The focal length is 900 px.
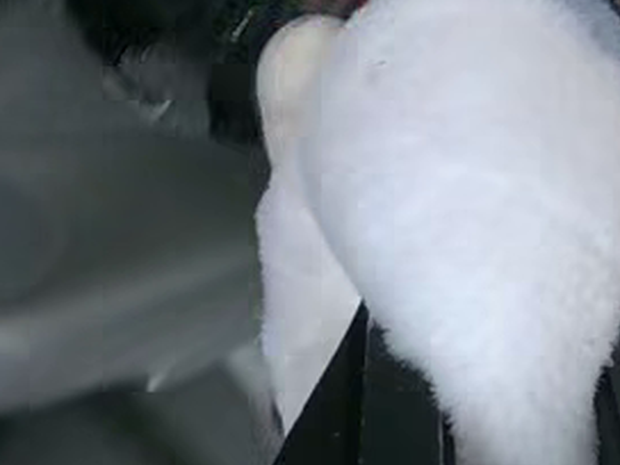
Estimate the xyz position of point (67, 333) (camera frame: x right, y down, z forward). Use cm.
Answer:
(-8.1, 3.4, 31.1)

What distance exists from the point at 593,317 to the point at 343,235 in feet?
0.075

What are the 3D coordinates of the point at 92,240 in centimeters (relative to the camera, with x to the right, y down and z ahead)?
(-7.6, 0.3, 32.2)

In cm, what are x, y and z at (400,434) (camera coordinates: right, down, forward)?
(0.7, 1.5, 6.7)

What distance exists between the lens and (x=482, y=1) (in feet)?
0.265

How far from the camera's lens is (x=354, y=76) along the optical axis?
0.084 metres

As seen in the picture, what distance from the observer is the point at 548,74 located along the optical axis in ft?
0.253

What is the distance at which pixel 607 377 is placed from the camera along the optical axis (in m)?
0.070

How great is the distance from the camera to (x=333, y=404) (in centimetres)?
7.3

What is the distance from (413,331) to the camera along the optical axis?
0.072 metres

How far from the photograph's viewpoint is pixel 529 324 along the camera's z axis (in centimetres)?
7.0

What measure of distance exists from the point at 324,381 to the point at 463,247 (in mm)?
16

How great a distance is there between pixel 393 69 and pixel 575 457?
0.120 ft

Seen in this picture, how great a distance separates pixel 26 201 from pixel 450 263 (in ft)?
0.867

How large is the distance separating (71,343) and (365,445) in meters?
0.262

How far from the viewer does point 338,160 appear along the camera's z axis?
0.081 m

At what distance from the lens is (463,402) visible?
2.72 inches
